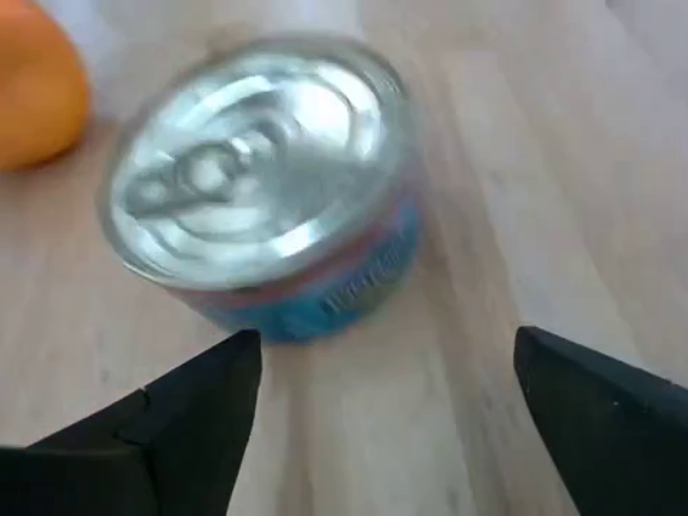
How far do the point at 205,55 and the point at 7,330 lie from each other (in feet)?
0.51

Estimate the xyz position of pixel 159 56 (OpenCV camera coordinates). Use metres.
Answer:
(-0.098, -0.107, 0.246)

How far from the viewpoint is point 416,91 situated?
0.592 ft

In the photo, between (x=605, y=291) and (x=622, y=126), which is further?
(x=622, y=126)

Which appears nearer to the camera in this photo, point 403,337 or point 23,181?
point 403,337

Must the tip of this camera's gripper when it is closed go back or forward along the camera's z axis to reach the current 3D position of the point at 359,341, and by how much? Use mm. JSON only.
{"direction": "forward", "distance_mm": 21}

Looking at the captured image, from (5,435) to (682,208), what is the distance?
21.3 centimetres

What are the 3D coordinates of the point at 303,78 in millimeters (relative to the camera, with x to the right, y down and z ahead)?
(-10, -46, 119)

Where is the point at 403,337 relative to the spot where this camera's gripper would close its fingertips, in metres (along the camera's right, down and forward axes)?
(0.006, 0.002, 0.019)

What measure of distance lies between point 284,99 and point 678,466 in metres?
0.11

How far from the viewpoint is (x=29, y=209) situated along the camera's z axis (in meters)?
0.20

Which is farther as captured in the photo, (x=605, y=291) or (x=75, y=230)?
(x=75, y=230)

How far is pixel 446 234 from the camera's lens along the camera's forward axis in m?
0.14

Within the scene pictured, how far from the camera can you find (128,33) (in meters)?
0.27

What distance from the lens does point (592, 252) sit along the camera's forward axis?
0.13m

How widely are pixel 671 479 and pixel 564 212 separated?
0.09 metres

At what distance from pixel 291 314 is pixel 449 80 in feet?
0.39

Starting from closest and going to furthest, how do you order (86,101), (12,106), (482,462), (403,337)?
(482,462)
(403,337)
(12,106)
(86,101)

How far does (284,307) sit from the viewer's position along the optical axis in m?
0.11

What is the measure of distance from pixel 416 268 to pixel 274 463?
0.217ft

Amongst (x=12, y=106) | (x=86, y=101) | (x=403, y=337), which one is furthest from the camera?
(x=86, y=101)

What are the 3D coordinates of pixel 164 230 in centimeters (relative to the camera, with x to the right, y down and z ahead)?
(-4.2, -0.6, 10.8)

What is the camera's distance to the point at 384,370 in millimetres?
125

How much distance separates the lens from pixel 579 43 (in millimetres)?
171

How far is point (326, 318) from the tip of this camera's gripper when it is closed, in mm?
20

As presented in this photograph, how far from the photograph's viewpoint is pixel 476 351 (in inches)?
4.76

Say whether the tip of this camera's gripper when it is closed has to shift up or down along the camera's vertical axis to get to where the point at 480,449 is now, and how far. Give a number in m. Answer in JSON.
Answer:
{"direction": "down", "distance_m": 0.025}
